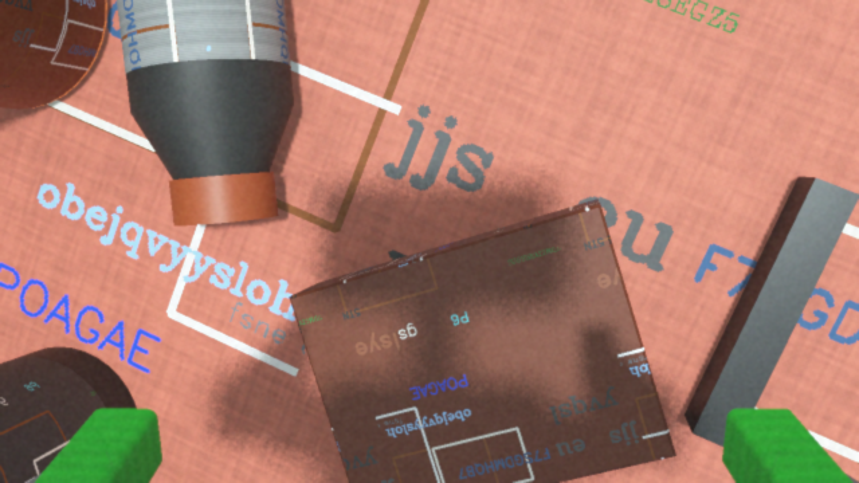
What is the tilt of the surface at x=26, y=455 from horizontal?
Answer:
~90 deg
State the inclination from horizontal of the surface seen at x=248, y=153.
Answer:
~59 deg
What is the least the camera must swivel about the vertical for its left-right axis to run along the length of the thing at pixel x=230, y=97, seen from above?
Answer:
~85 deg
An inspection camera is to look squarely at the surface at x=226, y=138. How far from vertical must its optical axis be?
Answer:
~40 deg
